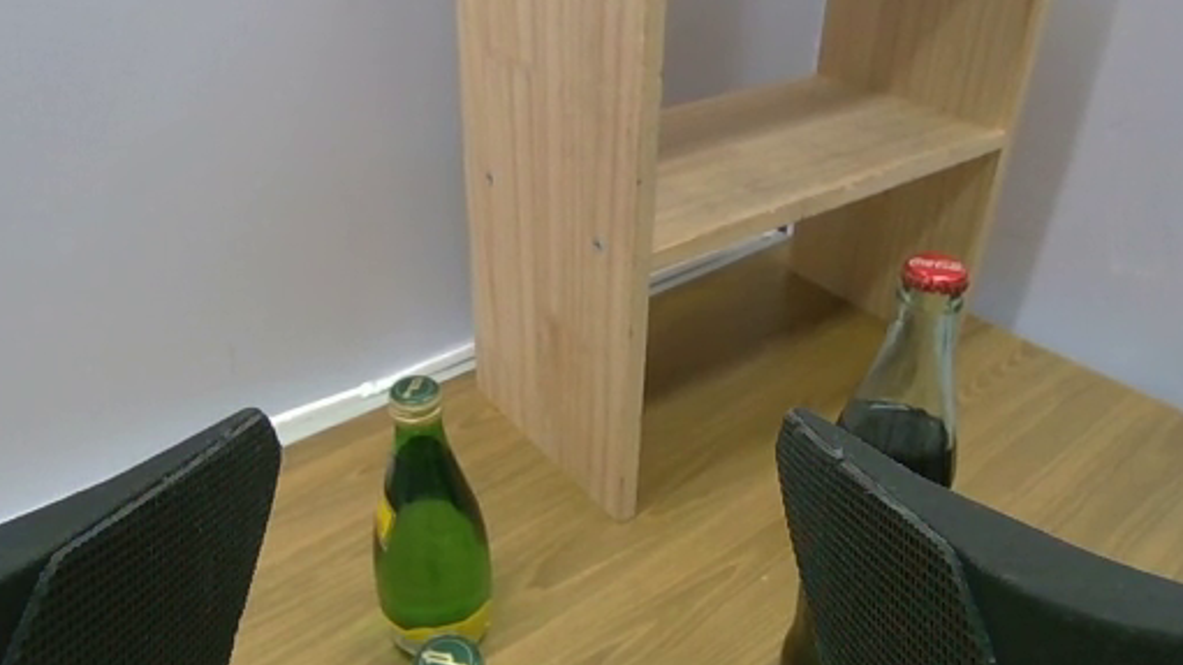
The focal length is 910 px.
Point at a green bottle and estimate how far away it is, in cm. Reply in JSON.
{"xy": [431, 559], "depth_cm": 50.5}
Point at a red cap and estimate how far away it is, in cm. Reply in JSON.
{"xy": [931, 272], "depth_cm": 38.0}
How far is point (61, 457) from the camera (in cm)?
65.4
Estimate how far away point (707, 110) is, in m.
0.765
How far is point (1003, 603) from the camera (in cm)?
7.4
